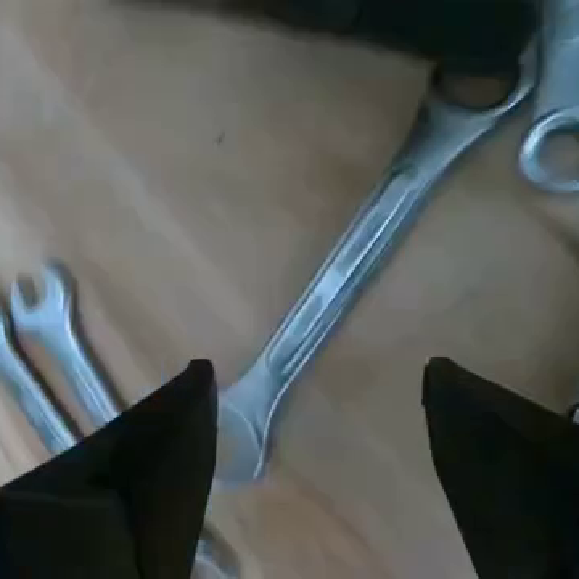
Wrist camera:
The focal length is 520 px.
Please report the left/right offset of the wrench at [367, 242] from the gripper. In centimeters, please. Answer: From here, 1.1 cm right.
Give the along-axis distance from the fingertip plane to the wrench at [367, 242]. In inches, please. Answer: Close to 0.9 in.
